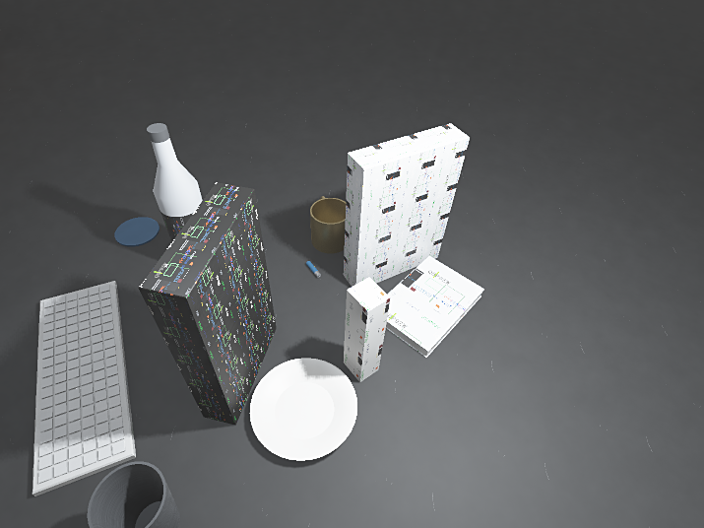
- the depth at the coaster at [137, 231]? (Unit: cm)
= 94
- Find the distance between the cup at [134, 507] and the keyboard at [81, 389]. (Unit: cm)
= 22
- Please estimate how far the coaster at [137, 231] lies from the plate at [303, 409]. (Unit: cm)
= 56
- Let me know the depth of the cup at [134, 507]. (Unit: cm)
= 56
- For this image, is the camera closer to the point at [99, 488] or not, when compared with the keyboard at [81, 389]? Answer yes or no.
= yes
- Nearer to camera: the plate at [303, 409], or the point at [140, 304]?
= plate at [303, 409]
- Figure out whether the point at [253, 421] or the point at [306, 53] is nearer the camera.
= point at [253, 421]
